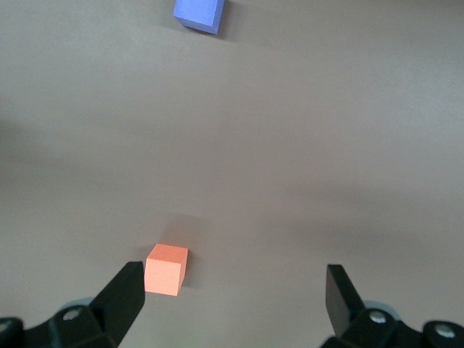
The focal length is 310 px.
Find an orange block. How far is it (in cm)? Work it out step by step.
Location: (166, 261)
Edges: (161, 293), (168, 245)
Size in pixels = √((168 - 161)² + (293 - 245)²) = 49 px
Physical size ≈ 8.3 cm
Distance = focal length × physical size / size in pixels = 310 × 8.3 / 49 = 52.5 cm
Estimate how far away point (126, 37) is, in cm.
51.7
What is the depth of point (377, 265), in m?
0.602
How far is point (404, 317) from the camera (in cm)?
62.4
